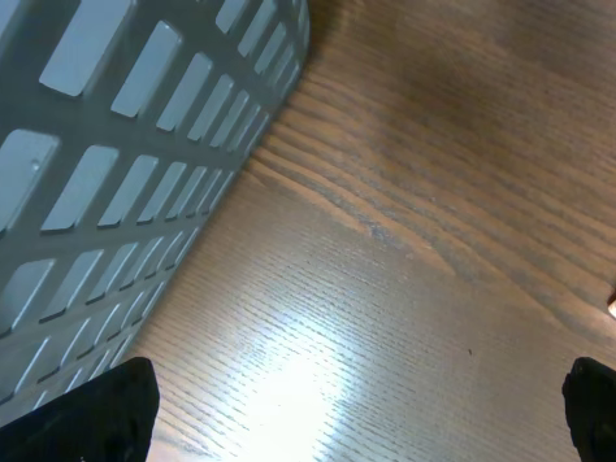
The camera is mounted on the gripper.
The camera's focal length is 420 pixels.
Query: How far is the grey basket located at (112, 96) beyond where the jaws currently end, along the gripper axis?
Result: About 38 millimetres.
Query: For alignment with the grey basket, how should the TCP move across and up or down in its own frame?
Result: Needs 60 millimetres left and 57 millimetres up to point at the grey basket.
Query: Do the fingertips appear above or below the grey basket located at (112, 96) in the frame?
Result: The fingertips appear below the grey basket located at (112, 96) in the frame.
